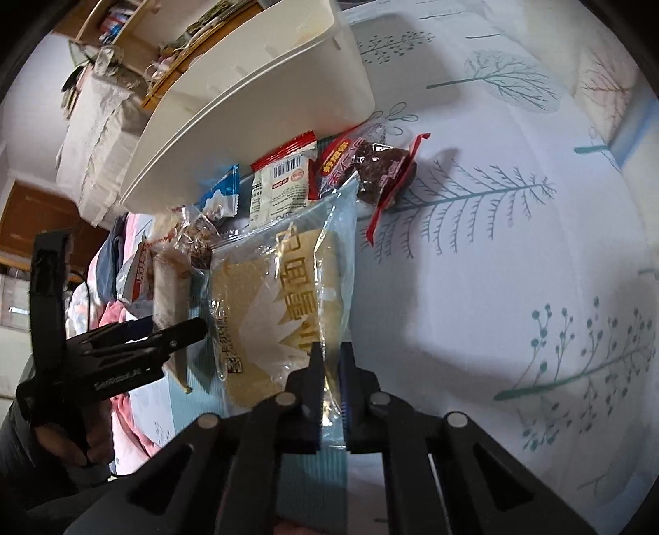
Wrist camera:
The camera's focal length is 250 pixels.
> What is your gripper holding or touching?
A clear packet of yellow, bread-like food
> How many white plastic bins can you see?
There is one white plastic bin.
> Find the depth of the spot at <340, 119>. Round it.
Around 16cm
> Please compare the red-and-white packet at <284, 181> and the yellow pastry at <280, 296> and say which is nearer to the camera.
The yellow pastry
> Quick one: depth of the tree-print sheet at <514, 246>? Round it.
Around 11cm
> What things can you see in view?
Snack packets, a white bin, a leaf-print sheet, another gripper, a hand, a wooden door
